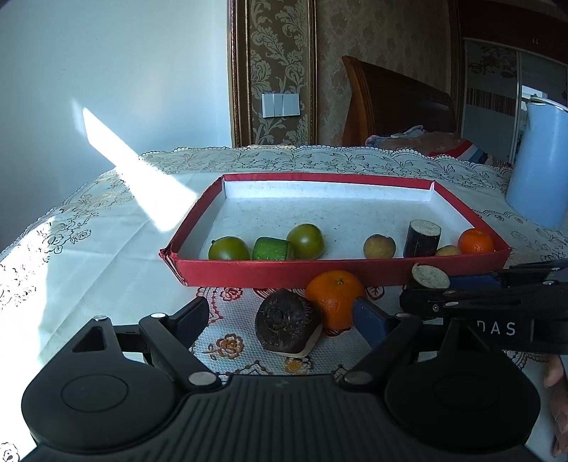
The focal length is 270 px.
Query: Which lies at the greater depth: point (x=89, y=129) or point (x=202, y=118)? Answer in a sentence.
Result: Of point (x=89, y=129) and point (x=202, y=118), the camera is farther from point (x=202, y=118).
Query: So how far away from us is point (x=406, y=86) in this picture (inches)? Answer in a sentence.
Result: In camera coordinates, point (x=406, y=86) has a depth of 54.6 in.
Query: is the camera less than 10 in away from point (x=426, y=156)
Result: No
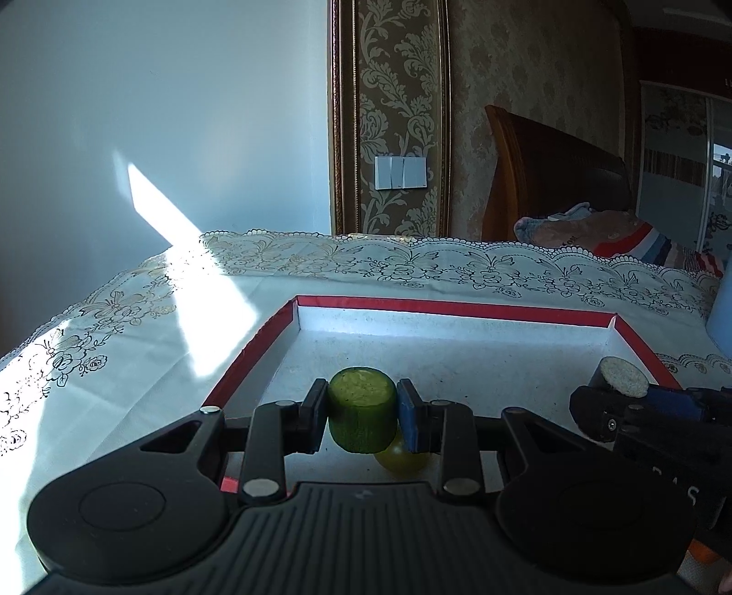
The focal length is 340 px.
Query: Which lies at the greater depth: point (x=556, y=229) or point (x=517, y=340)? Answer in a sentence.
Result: Of point (x=556, y=229) and point (x=517, y=340), the camera is farther from point (x=556, y=229).
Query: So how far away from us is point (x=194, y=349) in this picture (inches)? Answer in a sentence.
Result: In camera coordinates, point (x=194, y=349) has a depth of 11.2 in.
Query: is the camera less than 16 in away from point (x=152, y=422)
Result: Yes
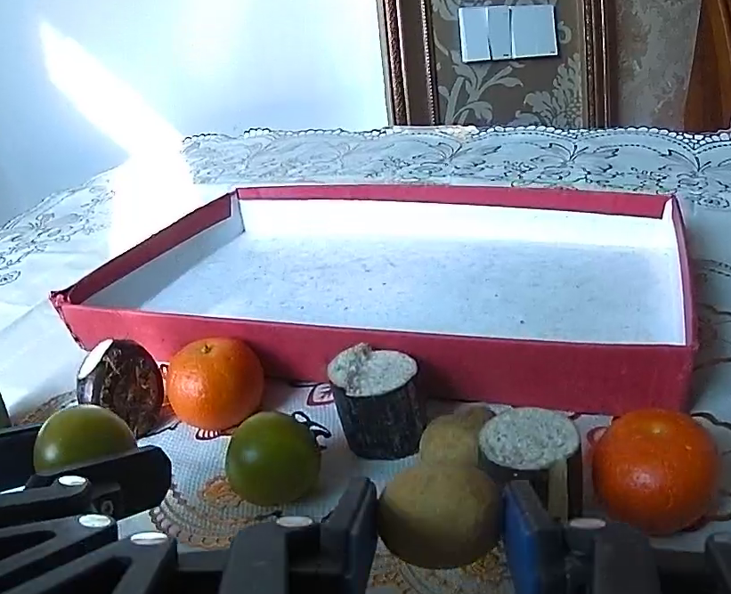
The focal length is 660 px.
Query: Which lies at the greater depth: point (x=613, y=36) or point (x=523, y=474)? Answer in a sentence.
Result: Of point (x=613, y=36) and point (x=523, y=474), the camera is farther from point (x=613, y=36).
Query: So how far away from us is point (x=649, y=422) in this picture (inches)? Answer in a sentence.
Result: In camera coordinates, point (x=649, y=422) has a depth of 7.7 in.
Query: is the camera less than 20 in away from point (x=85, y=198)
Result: No
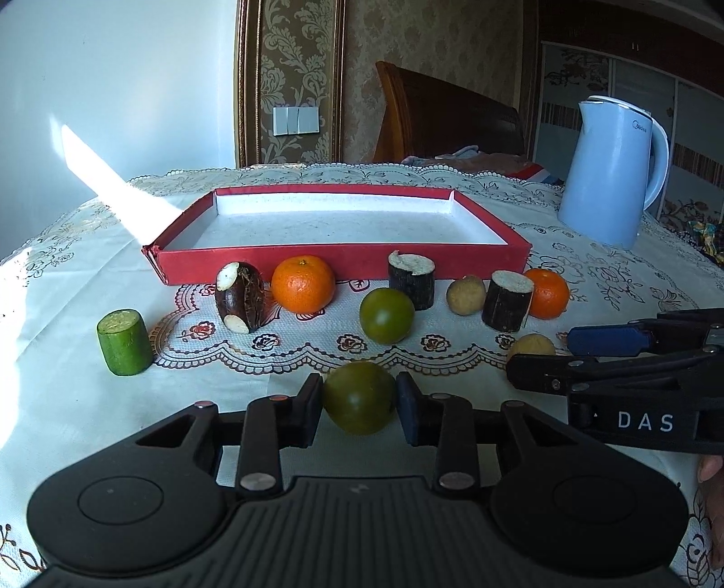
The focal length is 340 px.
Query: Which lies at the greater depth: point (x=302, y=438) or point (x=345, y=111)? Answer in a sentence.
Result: Of point (x=302, y=438) and point (x=345, y=111), the camera is farther from point (x=345, y=111).
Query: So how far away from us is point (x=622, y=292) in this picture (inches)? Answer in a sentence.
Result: In camera coordinates, point (x=622, y=292) has a depth of 11.2 in.
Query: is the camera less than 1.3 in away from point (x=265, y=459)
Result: No
